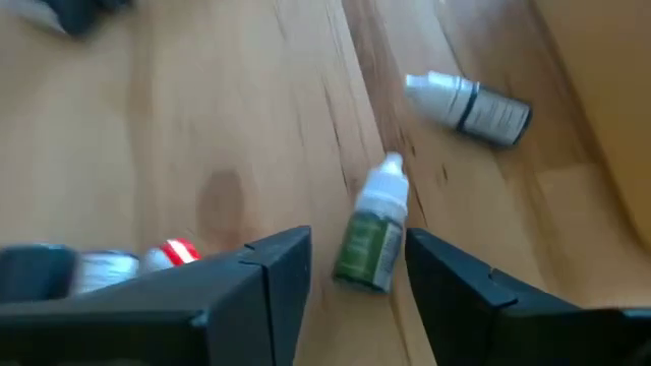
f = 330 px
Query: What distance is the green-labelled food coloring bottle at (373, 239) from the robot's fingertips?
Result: It's 0.009 m.
